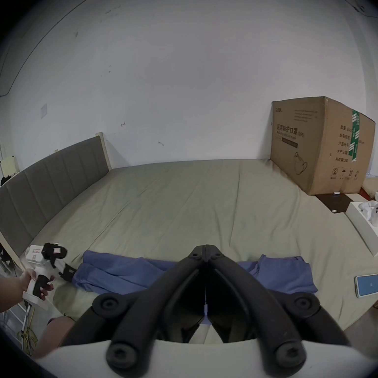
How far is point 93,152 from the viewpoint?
1.020 m

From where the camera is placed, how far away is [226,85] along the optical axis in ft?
2.725

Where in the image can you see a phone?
(369,286)

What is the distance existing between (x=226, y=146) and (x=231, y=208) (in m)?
0.689

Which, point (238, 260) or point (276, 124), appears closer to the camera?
point (238, 260)

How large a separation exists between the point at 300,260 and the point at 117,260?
52.0cm

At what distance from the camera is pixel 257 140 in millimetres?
1001

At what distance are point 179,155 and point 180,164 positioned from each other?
4.26 inches

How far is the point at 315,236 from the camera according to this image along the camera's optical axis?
324 mm

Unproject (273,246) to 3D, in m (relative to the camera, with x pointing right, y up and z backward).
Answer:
(0.247, -0.175, -0.342)

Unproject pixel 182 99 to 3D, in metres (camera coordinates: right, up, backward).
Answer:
(-0.062, 0.684, -0.930)

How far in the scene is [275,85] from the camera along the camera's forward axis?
744mm

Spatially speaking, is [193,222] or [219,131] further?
[219,131]

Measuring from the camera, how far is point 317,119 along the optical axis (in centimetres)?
39.5

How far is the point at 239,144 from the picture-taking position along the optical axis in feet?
3.413

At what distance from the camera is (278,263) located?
26.5cm

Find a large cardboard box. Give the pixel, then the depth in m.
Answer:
(321, 144), 0.407 m

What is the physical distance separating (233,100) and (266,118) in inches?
11.65

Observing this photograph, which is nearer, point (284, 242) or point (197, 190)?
point (284, 242)
